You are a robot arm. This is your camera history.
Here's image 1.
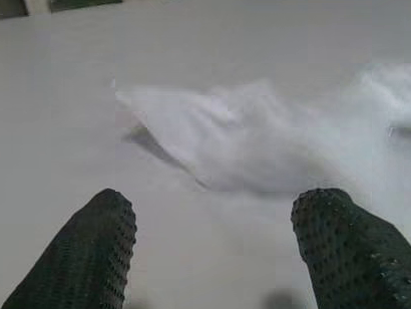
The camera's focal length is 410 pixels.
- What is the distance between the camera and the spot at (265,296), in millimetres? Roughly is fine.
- approximately 140 millimetres
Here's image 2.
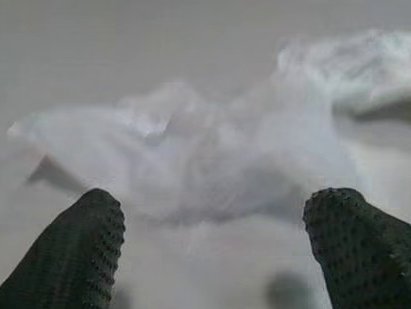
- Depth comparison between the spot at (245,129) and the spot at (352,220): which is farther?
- the spot at (245,129)
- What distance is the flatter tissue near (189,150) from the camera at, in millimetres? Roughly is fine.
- approximately 158 millimetres
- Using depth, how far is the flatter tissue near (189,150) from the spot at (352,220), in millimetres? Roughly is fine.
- approximately 84 millimetres
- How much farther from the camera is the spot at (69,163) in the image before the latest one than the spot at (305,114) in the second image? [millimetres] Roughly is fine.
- 45 millimetres
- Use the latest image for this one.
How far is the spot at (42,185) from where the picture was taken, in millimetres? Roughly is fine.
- approximately 179 millimetres
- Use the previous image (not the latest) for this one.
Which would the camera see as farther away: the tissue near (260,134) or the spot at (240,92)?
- the spot at (240,92)
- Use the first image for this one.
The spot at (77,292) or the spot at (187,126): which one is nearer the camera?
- the spot at (77,292)
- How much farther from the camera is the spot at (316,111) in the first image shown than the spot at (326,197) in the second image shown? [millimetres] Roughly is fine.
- 104 millimetres
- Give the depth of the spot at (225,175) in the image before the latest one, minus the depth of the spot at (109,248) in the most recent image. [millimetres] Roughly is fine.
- 104 millimetres
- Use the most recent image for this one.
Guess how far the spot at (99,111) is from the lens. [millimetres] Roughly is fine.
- approximately 188 millimetres
